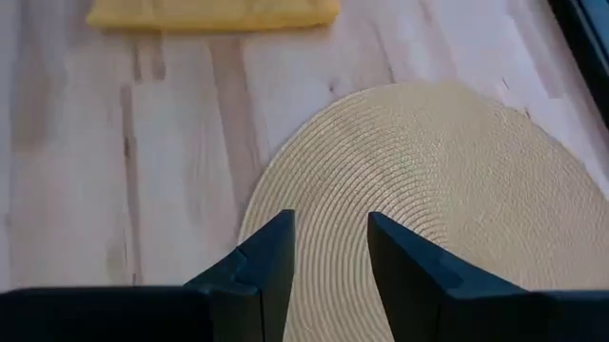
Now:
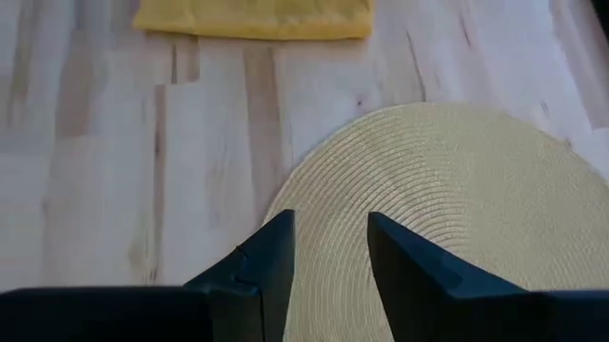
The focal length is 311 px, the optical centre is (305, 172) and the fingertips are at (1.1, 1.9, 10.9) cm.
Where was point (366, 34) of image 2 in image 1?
[332, 19]
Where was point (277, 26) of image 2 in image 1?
[243, 16]
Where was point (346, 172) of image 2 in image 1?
[324, 158]
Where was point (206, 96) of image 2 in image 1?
[173, 93]
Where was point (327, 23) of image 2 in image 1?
[294, 10]
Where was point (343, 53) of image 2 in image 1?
[311, 40]
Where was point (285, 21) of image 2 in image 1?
[252, 11]
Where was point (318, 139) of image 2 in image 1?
[293, 127]
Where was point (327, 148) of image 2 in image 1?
[303, 136]
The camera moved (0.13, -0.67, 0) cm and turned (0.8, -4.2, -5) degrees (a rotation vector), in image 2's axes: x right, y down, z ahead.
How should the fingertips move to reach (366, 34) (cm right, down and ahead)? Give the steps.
In image 1: (332, 19)
Lens distortion: small
Corrected for the turn = (332, 19) rotated by (-0.8, 4.2, 5) degrees = (368, 27)
Disparity in y = 27 - 34 = -7 px, too small to triangulate
Estimated depth ≈ 31.1 cm
Right of the camera = (x - centre x) × depth / focal length = (366 - 305) × 31.1 / 311 = 6.1 cm
Down from the camera = (y - centre y) × depth / focal length = (34 - 172) × 31.1 / 311 = -13.8 cm
From the fingertips = (right, down, depth) - fingertips = (6.1, -13.8, 31.1) - (1.1, 1.9, 10.9) = (5.0, -15.7, 20.2) cm
Between the fingers? no
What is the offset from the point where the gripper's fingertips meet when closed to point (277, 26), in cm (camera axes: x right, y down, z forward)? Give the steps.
In image 1: (243, 16)
Lens distortion: small
Corrected for the turn = (243, 16) rotated by (-0.8, 4.2, 5) degrees = (280, 19)
Disparity in y = 19 - 26 = -7 px, too small to triangulate
Estimated depth ≈ 30.7 cm
Right of the camera ≈ -2.8 cm
Down from the camera ≈ -14.6 cm
From the fingertips = (right, down, depth) - fingertips = (-2.8, -14.6, 30.7) - (1.1, 1.9, 10.9) = (-3.9, -16.5, 19.8) cm
Between the fingers? no
